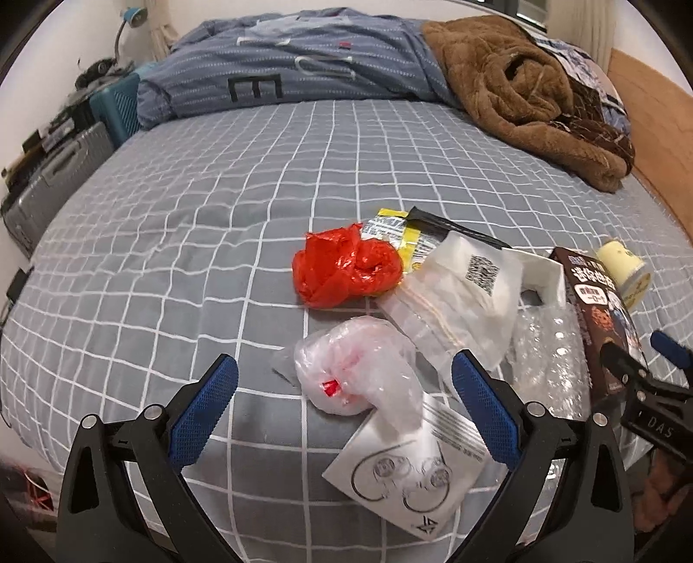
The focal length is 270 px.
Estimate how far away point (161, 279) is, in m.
0.227
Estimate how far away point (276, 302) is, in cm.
21.1
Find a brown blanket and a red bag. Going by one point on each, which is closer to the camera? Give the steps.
Brown blanket: pixel (516, 90), depth ≈ 43.5 cm
Red bag: pixel (338, 266), depth ≈ 16.9 cm
Comparison: 16.9 < 43.5
Closer: red bag
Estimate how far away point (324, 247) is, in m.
0.160
